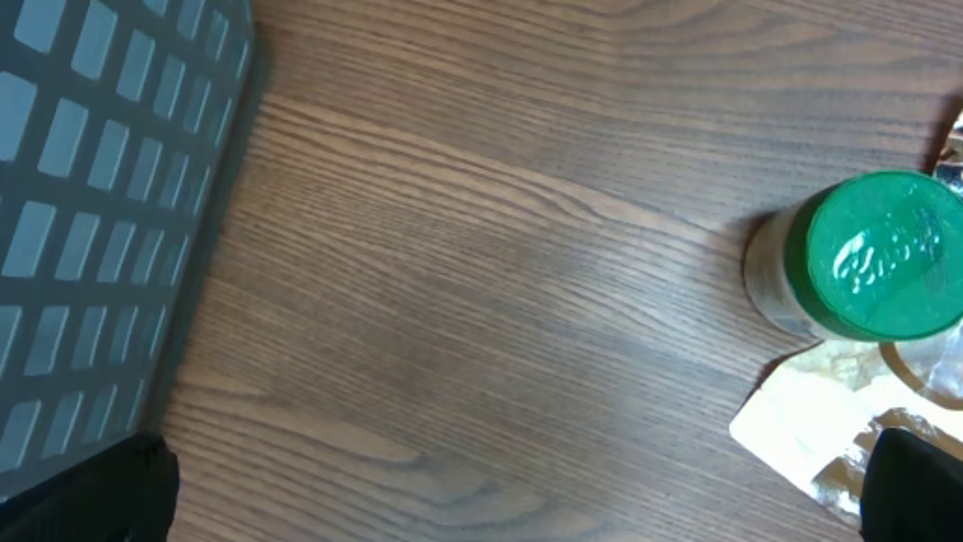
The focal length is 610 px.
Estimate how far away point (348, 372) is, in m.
0.33
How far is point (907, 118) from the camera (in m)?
0.31
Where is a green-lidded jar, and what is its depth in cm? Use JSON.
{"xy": [864, 268], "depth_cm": 22.5}
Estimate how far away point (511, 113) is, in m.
0.34
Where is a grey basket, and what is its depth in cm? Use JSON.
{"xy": [75, 15], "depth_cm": 19.8}
